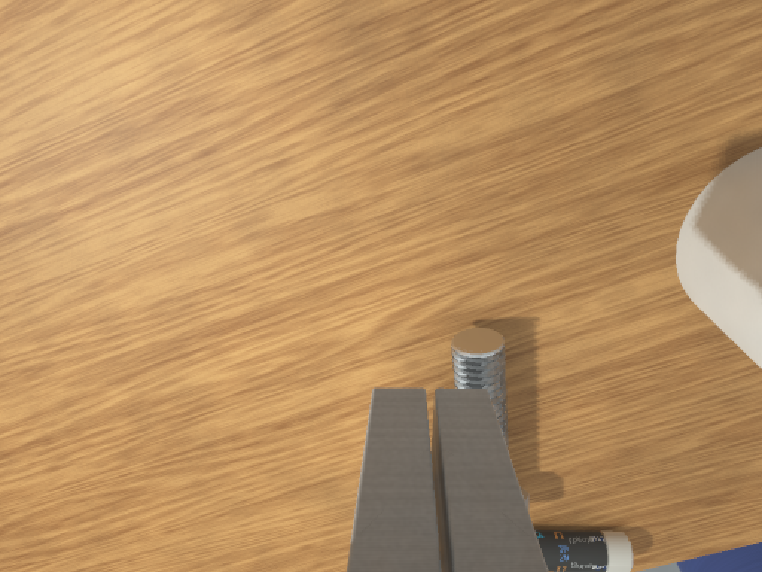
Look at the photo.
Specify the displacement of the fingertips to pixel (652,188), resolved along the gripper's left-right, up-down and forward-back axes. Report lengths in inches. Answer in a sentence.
Move the gripper 3.3 inches to the right, 0.4 inches up and 4.5 inches forward.

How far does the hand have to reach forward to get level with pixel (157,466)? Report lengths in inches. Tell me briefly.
About 4.5 inches, forward only.

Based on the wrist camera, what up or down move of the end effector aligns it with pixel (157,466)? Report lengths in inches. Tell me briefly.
Target offset 4.8 inches down.

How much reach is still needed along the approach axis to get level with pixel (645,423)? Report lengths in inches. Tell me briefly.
Close to 4.5 inches.

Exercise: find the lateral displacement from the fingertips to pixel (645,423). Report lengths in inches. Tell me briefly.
4.0 inches to the right, more or less.

